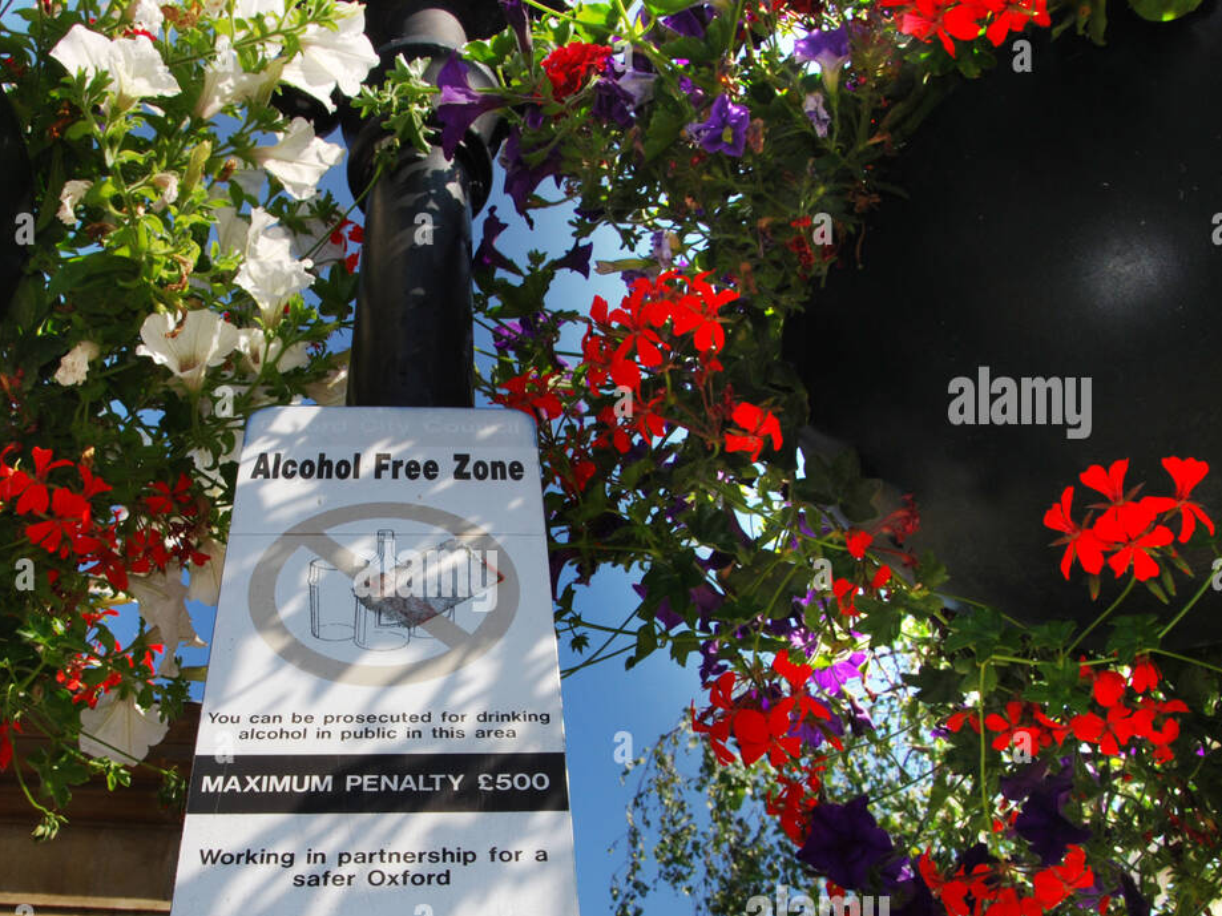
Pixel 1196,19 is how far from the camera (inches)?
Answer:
28.2 in
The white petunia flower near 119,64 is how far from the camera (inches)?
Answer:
31.1 in
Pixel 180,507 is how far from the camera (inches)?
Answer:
35.1 in
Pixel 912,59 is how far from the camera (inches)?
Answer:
30.2 in
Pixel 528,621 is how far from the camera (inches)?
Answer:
23.7 in
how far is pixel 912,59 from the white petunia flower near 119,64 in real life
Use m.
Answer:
0.455 m
